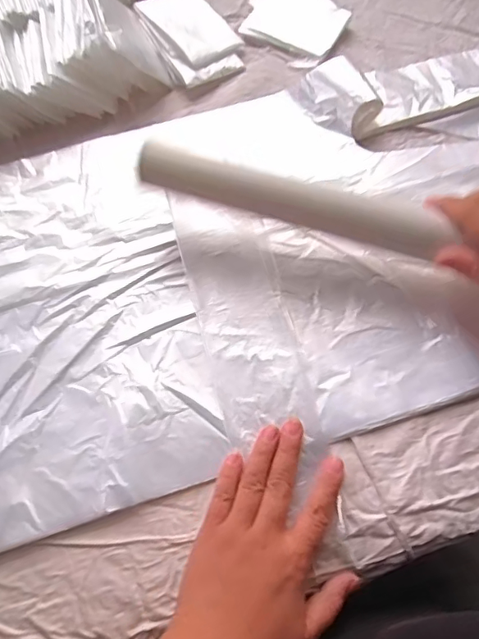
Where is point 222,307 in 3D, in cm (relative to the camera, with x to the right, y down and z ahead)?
(-1.3, -0.9, 39.3)

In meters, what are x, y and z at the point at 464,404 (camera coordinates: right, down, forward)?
(0.158, 0.060, 0.365)

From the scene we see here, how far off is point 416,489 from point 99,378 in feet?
0.757

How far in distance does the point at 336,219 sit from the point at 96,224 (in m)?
0.193

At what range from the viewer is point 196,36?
487mm

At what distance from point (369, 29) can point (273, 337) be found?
0.347 meters

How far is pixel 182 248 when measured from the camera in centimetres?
41.1

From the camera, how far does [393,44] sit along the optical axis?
0.506 m

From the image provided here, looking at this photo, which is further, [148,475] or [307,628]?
[148,475]

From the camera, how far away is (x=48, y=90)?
17.34 inches

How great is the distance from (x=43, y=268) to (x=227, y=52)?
0.274 metres

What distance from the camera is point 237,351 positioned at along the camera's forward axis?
1.244 feet

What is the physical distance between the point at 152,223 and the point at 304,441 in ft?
0.689

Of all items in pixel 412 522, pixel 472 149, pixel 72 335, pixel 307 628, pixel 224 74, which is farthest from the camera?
pixel 224 74

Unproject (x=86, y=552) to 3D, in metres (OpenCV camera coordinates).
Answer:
(-0.099, 0.151, 0.333)

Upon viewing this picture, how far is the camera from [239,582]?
300mm

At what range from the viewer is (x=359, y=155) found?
0.439 metres

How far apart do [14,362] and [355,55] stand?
41.6 centimetres

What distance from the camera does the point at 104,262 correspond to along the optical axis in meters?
0.407

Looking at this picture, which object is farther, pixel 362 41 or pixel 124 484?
pixel 362 41

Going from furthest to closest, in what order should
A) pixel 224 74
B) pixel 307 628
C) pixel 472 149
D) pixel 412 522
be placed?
pixel 224 74, pixel 472 149, pixel 412 522, pixel 307 628

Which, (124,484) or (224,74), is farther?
(224,74)

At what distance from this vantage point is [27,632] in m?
0.318
